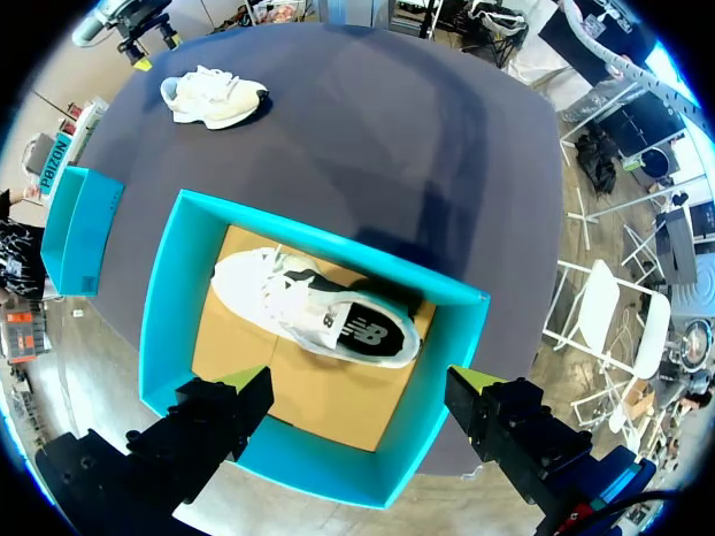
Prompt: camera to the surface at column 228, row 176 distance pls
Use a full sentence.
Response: The camera sees the surface at column 228, row 176 at a depth of 14.8 in.

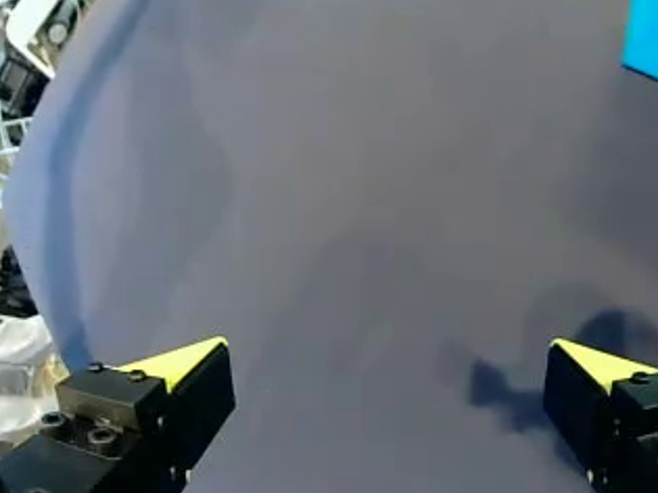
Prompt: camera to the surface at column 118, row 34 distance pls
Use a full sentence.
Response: The camera sees the surface at column 118, row 34 at a depth of 26.6 in.

